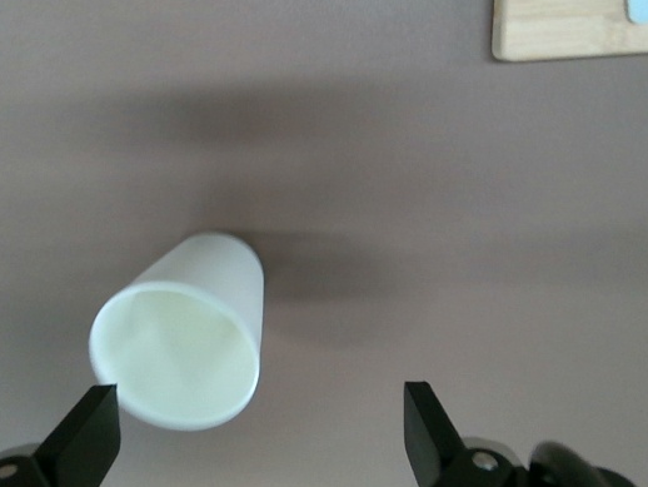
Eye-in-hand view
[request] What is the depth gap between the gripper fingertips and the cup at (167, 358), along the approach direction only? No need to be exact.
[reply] That'd be 8 cm.
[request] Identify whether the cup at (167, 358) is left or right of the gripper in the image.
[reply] left
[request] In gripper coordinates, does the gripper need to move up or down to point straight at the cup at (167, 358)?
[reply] Go down.
